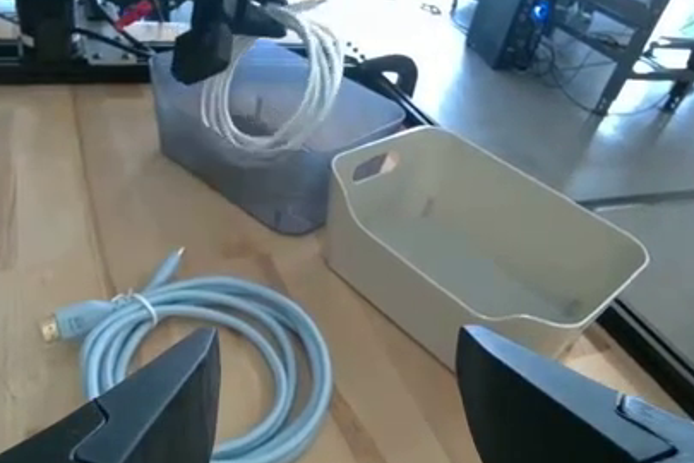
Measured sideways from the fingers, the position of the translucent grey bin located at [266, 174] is 1.4 inches left.
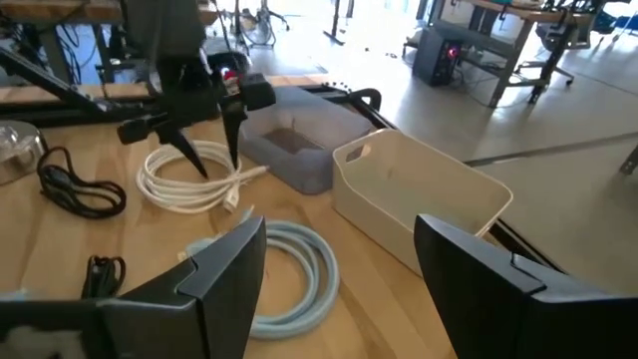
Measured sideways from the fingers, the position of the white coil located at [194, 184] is 6.9 inches left.
